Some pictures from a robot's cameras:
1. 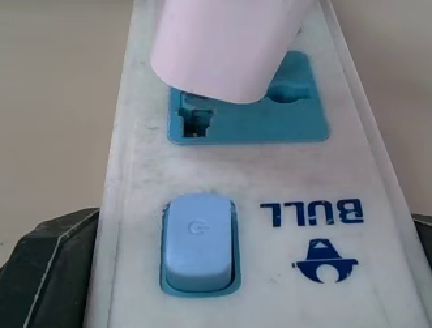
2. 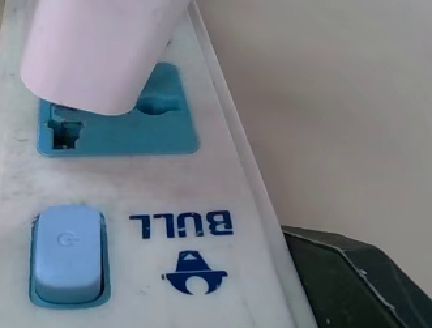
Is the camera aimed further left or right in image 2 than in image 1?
right
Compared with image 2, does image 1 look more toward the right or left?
left
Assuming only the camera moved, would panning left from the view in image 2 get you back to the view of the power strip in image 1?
yes
